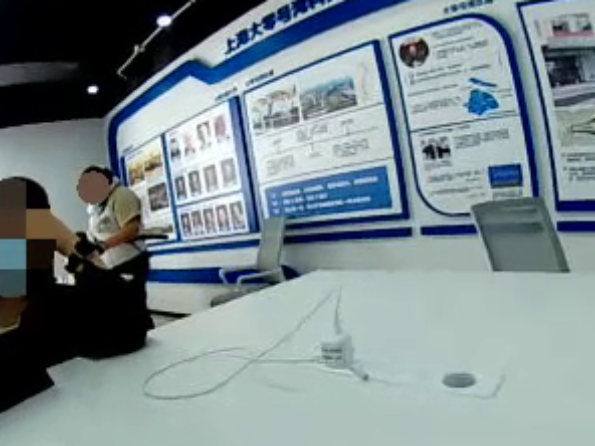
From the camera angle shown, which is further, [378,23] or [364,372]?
[378,23]

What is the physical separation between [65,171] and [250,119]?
258.4 cm

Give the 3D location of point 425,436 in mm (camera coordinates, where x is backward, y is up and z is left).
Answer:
(-334, -190, -118)

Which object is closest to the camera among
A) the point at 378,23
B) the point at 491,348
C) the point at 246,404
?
the point at 246,404

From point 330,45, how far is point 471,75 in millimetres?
931

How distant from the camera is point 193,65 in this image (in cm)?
341.6

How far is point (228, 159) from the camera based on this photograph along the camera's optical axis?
330.8 cm

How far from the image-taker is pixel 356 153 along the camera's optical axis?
8.296 ft

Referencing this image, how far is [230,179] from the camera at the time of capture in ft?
10.894

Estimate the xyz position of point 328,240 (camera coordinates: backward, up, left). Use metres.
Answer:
(-2.777, -0.111, -0.204)

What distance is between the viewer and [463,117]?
6.715 ft

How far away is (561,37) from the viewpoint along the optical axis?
1.617 metres

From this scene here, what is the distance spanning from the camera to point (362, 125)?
96.90 inches

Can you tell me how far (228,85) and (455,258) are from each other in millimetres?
2121

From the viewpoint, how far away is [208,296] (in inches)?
150.44

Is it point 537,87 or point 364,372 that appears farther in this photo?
point 537,87

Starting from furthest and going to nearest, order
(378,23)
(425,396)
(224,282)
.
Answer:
(224,282)
(378,23)
(425,396)

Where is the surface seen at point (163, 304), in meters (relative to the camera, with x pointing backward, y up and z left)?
(-4.440, -0.867, 1.479)

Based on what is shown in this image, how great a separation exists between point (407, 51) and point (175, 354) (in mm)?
2094

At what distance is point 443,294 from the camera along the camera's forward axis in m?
0.832

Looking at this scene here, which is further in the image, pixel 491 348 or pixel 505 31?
pixel 505 31

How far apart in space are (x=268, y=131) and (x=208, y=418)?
2.682 meters

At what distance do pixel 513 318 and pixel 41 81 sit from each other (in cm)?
458.2
